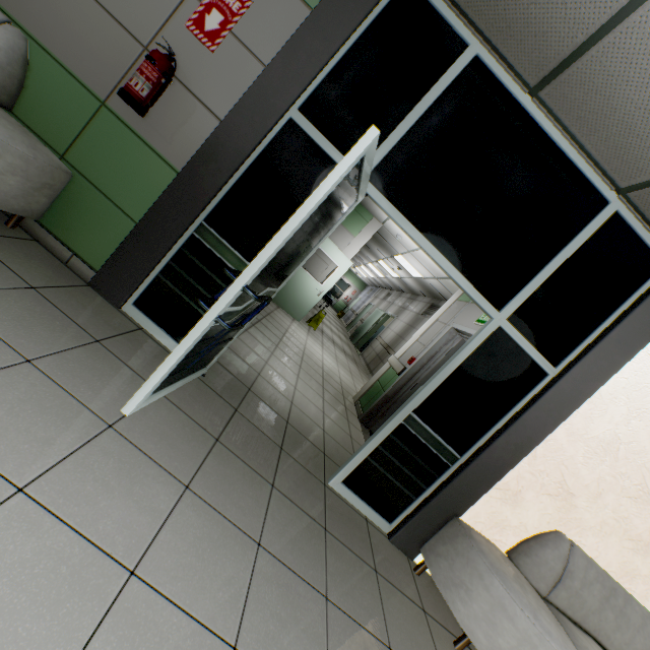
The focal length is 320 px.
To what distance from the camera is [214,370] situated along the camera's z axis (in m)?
2.96

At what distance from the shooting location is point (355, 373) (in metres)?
8.94

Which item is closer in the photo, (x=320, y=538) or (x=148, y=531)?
(x=148, y=531)

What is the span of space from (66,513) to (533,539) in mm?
3392

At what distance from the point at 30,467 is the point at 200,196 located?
1.96 m

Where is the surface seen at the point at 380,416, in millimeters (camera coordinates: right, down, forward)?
(892, 1481, 5238)

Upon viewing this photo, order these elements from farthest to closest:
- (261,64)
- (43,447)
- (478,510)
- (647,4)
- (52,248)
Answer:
1. (478,510)
2. (52,248)
3. (261,64)
4. (647,4)
5. (43,447)

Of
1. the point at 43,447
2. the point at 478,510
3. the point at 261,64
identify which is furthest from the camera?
the point at 478,510

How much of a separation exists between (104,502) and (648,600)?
463 centimetres

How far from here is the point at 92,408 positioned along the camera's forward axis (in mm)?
1656

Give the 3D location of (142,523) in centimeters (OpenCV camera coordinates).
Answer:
(-78, 85, 138)

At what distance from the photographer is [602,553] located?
2.93 m

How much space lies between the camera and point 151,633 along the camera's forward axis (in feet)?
3.65

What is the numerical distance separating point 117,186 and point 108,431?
186 cm

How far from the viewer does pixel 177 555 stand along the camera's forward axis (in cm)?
139

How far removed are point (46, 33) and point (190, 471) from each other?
10.5ft

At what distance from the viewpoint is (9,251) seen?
2.15m

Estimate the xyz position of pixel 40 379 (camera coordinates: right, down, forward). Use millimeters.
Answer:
(-1372, 262, 1565)

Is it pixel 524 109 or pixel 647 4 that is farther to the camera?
pixel 524 109

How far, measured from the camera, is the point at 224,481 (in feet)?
6.37

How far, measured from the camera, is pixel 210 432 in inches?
87.1

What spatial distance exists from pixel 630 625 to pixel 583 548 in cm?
62

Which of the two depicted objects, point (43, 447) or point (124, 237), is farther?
point (124, 237)
